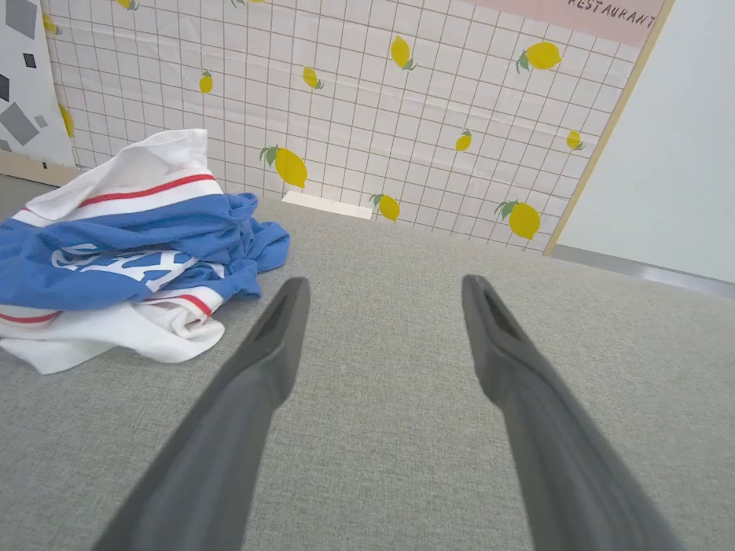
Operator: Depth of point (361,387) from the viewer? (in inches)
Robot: It's 9 in away.
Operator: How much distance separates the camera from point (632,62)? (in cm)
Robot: I'd estimate 73 cm.
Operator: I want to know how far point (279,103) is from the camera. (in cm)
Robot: 85 cm or so.
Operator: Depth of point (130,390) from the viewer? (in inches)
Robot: Looks like 8 in.
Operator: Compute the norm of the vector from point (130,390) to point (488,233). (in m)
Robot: Looks like 0.89 m.
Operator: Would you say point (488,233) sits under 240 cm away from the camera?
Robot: yes
